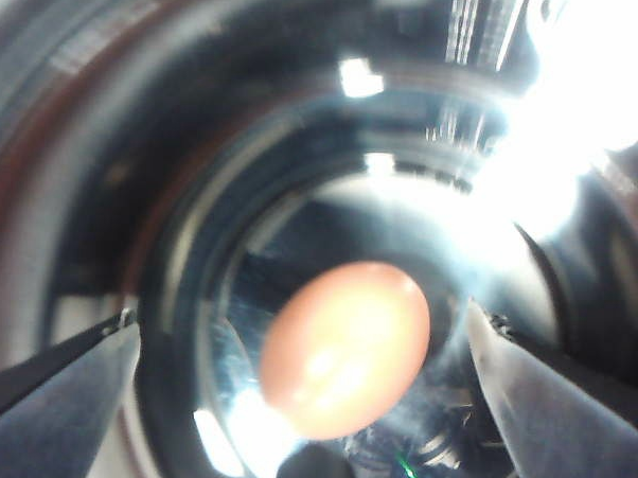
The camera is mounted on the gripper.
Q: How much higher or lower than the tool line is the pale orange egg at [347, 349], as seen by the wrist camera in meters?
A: 0.004 metres down
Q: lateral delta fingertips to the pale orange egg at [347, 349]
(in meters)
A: 0.011 metres right
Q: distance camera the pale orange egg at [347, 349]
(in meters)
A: About 0.129 metres
